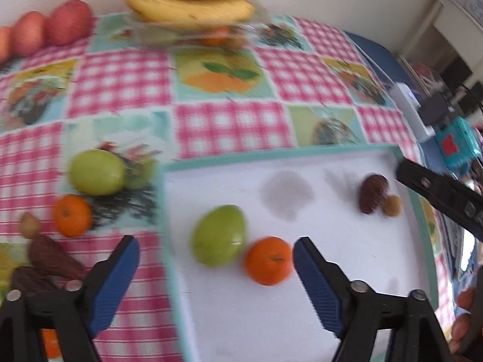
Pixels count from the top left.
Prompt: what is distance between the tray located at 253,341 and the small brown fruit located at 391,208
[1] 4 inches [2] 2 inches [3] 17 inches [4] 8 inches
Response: 4

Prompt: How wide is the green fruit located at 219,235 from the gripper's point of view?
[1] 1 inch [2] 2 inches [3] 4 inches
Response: 2

